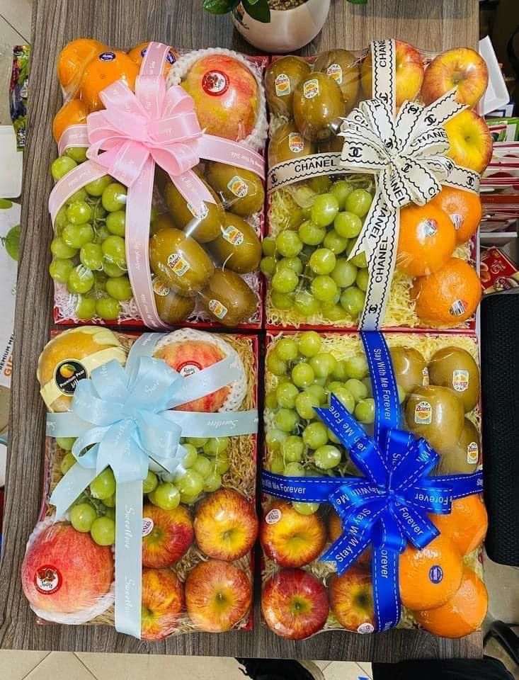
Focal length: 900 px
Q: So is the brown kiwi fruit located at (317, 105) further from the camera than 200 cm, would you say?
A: No.
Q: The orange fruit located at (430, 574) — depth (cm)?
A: 90.8 cm.
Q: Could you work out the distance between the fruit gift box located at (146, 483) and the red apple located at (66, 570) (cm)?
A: 12.2 cm.
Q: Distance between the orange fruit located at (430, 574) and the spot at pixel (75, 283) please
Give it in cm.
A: 48.5 cm.
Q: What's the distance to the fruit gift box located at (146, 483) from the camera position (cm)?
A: 92.3 cm.
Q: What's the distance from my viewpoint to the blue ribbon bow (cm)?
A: 91.8 cm.
